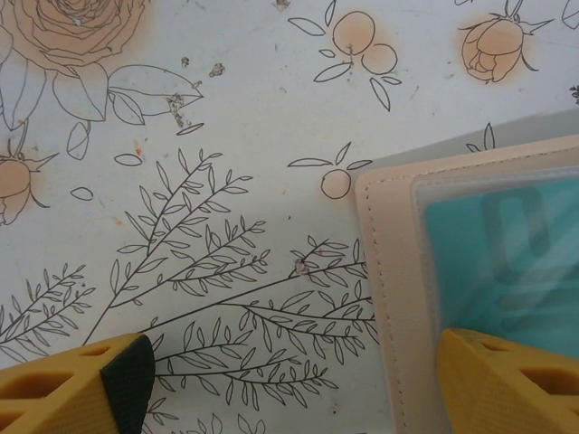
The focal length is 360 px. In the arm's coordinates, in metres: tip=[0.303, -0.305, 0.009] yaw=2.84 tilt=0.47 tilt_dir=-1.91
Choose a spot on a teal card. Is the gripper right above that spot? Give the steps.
Teal card: at (505, 244)
Going straight down, the gripper lands at: (292, 344)
Offset right in the image ≈ 0.056 m
Offset up in the image ≈ 0.027 m
Image right, in the arm's axes = (cos(yaw), sin(yaw)) = (cos(2.84), sin(2.84)) = (-0.955, 0.297)
Image up, in the arm's axes = (-sin(yaw), cos(yaw)) = (-0.297, -0.955)
Move = offset right × image right + offset up × image up = 0.056 × (-0.955, 0.297) + 0.027 × (-0.297, -0.955) = (-0.061, -0.009) m
New position = tip + move = (0.303, -0.305) + (-0.061, -0.009) = (0.242, -0.314) m
Distance to move = √((-0.061)² + (-0.009)²) = 0.062 m
Lined up (within 0.02 m)? 0.062 ≥ 0.02, so no
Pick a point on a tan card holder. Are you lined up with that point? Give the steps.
Tan card holder: at (384, 199)
Going straight down, the gripper lands at: (292, 344)
Offset right in the image ≈ 0.026 m
Offset up in the image ≈ 0.040 m
Image right, in the arm's axes = (cos(yaw), sin(yaw)) = (cos(2.84), sin(2.84)) = (-0.955, 0.297)
Image up, in the arm's axes = (-sin(yaw), cos(yaw)) = (-0.297, -0.955)
Move = offset right × image right + offset up × image up = 0.026 × (-0.955, 0.297) + 0.040 × (-0.297, -0.955) = (-0.037, -0.030) m
New position = tip + move = (0.303, -0.305) + (-0.037, -0.030) = (0.266, -0.335) m
Distance to move = √((-0.037)² + (-0.030)²) = 0.048 m
Lined up (within 0.02 m)? 0.048 ≥ 0.02, so no
